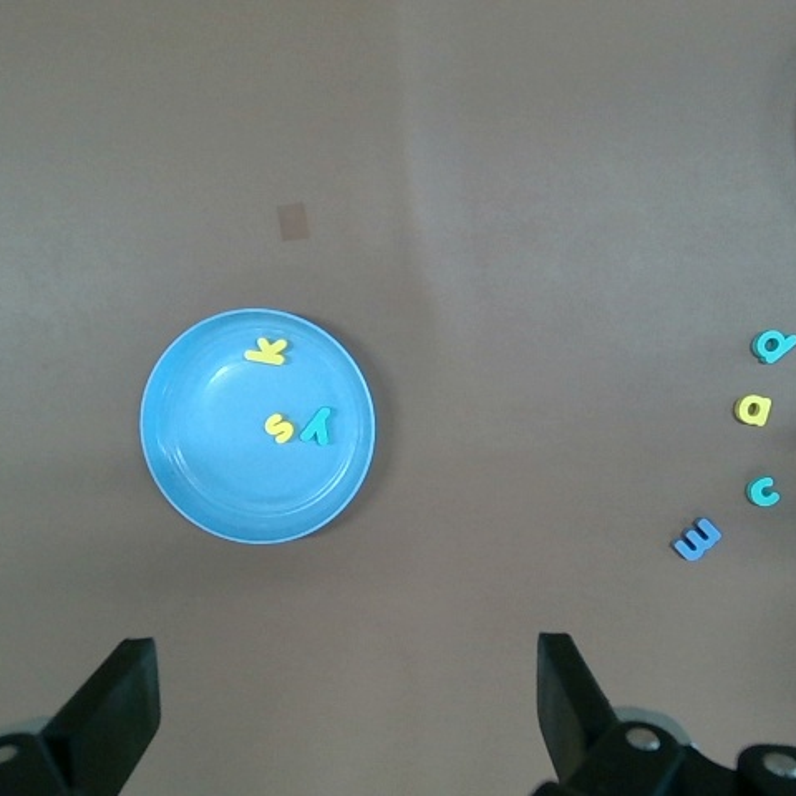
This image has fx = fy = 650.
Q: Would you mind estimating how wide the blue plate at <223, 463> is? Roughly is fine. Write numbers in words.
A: Twenty centimetres
